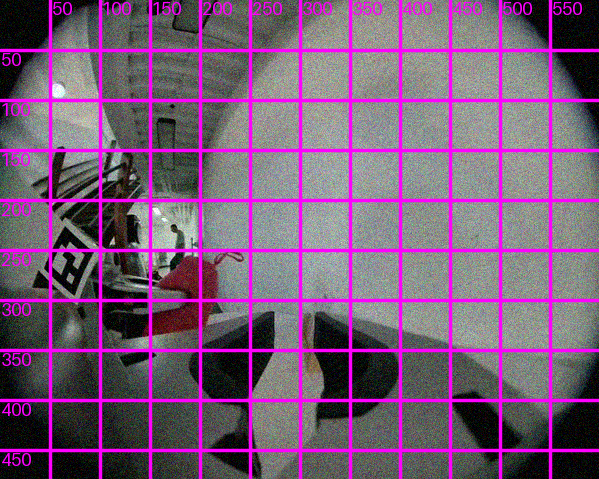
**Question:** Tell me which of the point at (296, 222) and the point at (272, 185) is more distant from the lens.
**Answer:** the point at (272, 185)

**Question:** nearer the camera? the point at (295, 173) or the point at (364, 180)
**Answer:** the point at (364, 180)

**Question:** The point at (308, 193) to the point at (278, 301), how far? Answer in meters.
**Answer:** 0.454 m

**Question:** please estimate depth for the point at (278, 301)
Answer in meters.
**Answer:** 0.583 m

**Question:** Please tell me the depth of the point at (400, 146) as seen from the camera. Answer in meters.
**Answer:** 0.209 m

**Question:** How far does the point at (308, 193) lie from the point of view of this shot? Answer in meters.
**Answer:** 0.403 m

